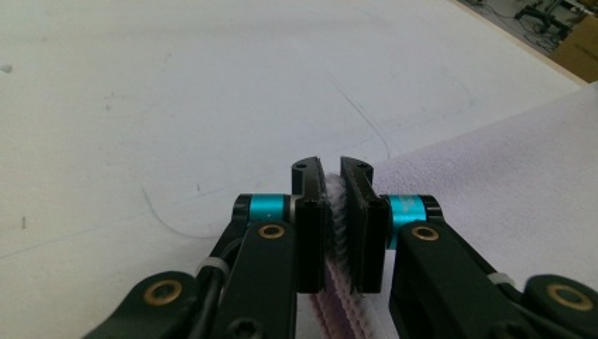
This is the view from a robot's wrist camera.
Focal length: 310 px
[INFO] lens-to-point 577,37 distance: 82.0 inches
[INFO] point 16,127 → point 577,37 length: 116.1 inches
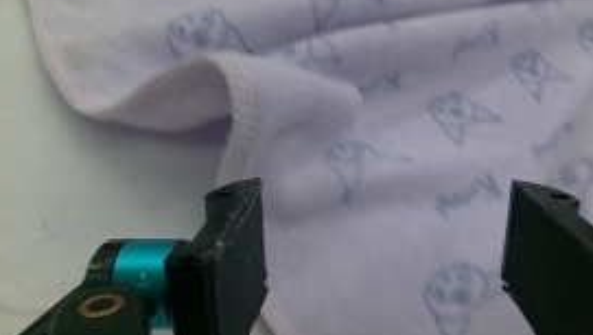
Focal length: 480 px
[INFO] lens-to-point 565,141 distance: 7.2 inches
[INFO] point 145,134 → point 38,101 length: 1.5 inches
